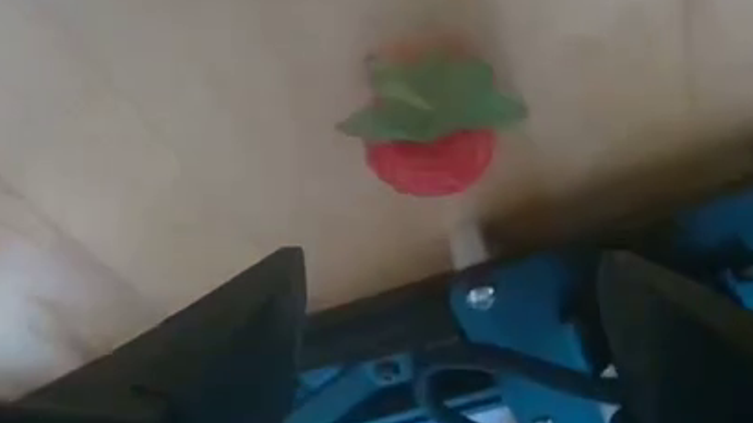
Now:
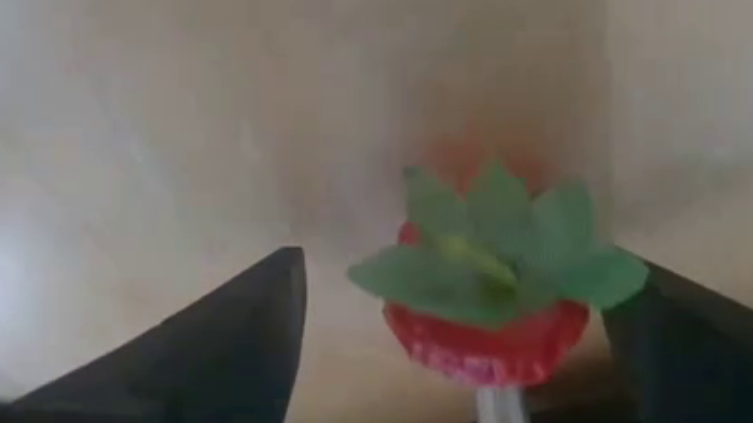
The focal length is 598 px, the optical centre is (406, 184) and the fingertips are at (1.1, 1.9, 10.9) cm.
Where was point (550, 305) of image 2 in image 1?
[467, 129]
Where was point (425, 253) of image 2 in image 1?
[387, 110]
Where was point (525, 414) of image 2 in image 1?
[482, 237]
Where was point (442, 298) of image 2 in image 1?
[396, 129]
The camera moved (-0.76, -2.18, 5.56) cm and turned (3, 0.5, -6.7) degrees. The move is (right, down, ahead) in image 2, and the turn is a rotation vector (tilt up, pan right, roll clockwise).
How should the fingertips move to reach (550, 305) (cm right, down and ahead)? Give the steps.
Match in image 1: (467, 129)
Lens distortion: small
Corrected for the turn = (467, 129) rotated by (-3, -0.5, 6.7) degrees = (466, 168)
Parallax in y = 168 - 305 = -137 px
Pixels from centre = 168 - 184 = -16 px
Depth = (focal length * move down - pixels from centre * move ahead) / parallax = (598 * (-2.18) - (-16) * 5.56) / (-137) = (-1303.64 - (-88.96)) / (-137) = -1214.68 / (-137) = 8.9 cm
Right of the camera = (x - centre x) * depth / focal length = (550 - 406) * 8.9 / 598 = 2.1 cm
Down from the camera = (y - centre y) * depth / focal length = (305 - 184) * 8.9 / 598 = 1.8 cm
Offset = (right, down, depth) - fingertips = (2.1, 1.8, 8.9) - (1.1, 1.9, 10.9) = (1.0, -0.1, -2.0) cm
Is that point where the fingertips would close? yes
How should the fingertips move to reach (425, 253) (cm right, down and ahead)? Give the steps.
Match in image 1: (387, 110)
Lens distortion: small
Corrected for the turn = (387, 110) rotated by (-3, -0.5, 6.7) degrees = (389, 140)
Parallax in y = 140 - 253 = -113 px
Pixels from centre = 140 - 184 = -44 px
Depth = (focal length * move down - pixels from centre * move ahead) / parallax = (598 * (-2.18) - (-44) * 5.56) / (-113) = (-1303.64 - (-244.64)) / (-113) = -1059 / (-113) = 9.4 cm
Right of the camera = (x - centre x) * depth / focal length = (425 - 406) * 9.4 / 598 = 0.3 cm
Down from the camera = (y - centre y) * depth / focal length = (253 - 184) * 9.4 / 598 = 1.1 cm
Offset = (right, down, depth) - fingertips = (0.3, 1.1, 9.4) - (1.1, 1.9, 10.9) = (-0.8, -0.8, -1.5) cm
Is that point where the fingertips would close? maybe
